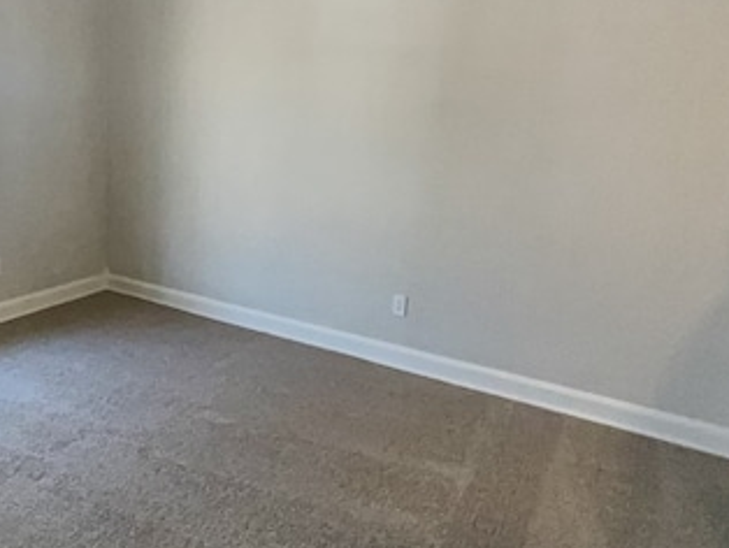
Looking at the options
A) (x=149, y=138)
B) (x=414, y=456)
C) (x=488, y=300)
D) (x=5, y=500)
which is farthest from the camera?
(x=149, y=138)

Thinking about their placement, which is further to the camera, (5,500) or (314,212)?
(314,212)

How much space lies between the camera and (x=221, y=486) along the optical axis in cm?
241

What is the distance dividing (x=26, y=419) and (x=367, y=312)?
1.89 meters

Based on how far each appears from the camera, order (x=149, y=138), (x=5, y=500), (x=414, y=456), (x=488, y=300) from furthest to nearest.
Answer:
(x=149, y=138) > (x=488, y=300) > (x=414, y=456) > (x=5, y=500)

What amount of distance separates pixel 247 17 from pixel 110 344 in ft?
7.17

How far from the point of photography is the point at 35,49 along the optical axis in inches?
140

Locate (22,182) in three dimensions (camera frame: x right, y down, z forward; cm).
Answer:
(-228, -61, 371)

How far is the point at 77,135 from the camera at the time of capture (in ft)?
13.2

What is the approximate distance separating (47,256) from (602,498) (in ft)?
11.6

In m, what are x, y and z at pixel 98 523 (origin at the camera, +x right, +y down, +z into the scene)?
(-0.93, 0.85, 2.13)

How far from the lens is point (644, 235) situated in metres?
3.02

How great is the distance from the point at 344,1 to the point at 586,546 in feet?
9.15

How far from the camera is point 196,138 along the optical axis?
3.95 m

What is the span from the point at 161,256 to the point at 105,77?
1.38m

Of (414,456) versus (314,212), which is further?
(314,212)

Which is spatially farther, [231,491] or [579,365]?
[579,365]

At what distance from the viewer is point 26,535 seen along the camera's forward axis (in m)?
2.03

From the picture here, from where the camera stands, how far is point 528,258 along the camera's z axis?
3259mm

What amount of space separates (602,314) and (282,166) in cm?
194

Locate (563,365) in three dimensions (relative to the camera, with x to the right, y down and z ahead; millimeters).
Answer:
(946, 419, 3292)

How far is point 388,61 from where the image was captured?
10.9 ft

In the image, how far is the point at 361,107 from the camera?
11.3 feet
